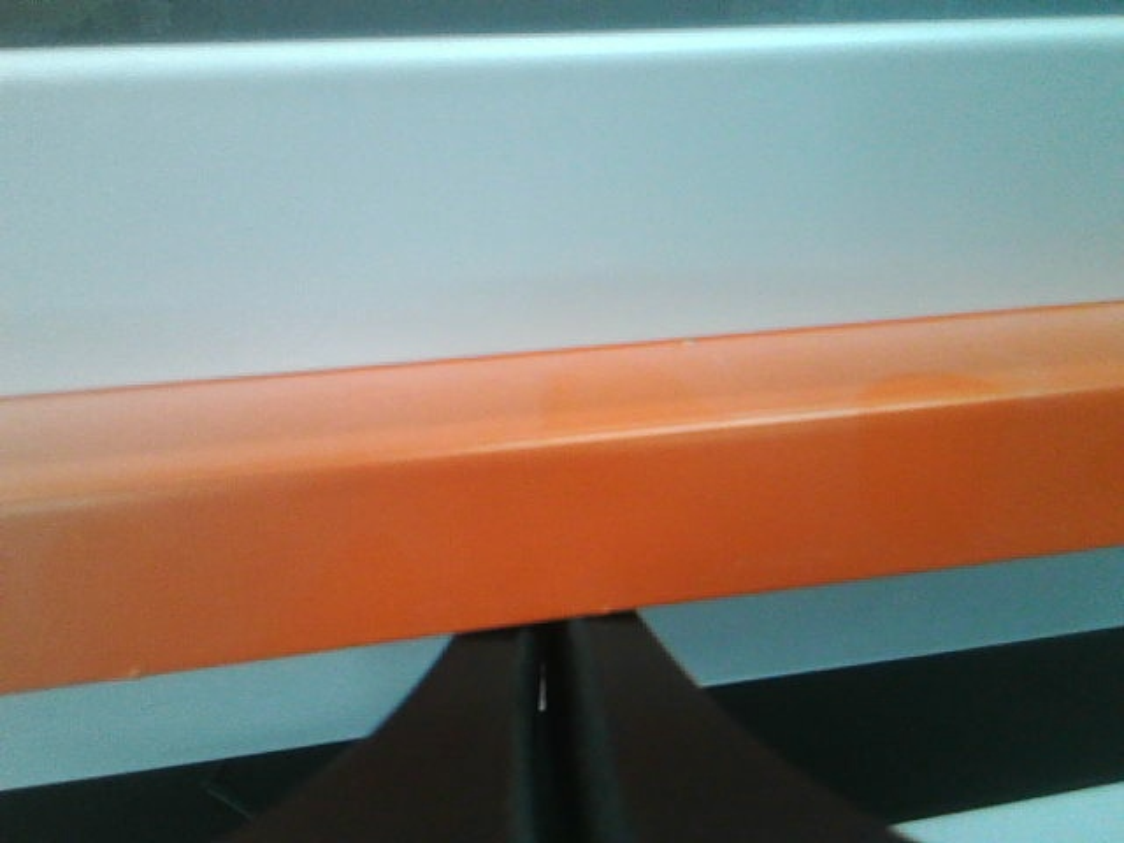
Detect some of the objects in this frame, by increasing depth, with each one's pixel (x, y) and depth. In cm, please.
orange metal beam: [150, 529], 8.3 cm
white metal panel: [169, 213], 9.9 cm

